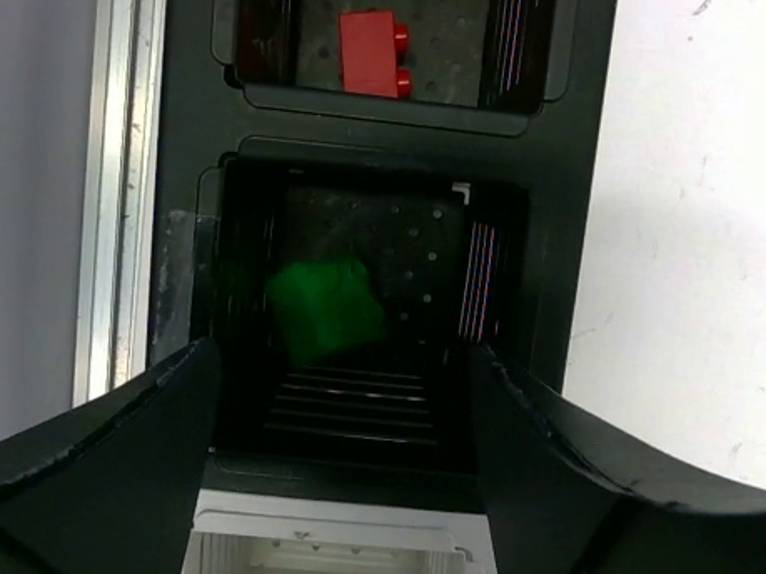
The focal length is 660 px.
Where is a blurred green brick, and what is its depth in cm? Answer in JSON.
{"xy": [324, 307], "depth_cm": 24.9}
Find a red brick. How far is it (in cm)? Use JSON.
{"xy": [371, 52], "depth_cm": 22.4}
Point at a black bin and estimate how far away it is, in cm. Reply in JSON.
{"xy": [579, 174], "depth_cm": 15.8}
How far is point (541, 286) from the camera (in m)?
0.161
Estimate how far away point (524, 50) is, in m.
0.178
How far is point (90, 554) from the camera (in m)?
0.084
